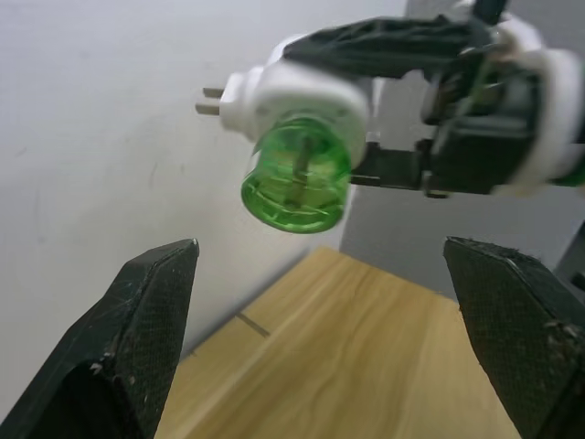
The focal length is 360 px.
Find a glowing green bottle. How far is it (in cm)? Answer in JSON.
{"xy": [295, 187], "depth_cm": 12.4}
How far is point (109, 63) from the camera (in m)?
0.191
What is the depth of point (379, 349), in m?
0.381
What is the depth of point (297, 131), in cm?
12.9
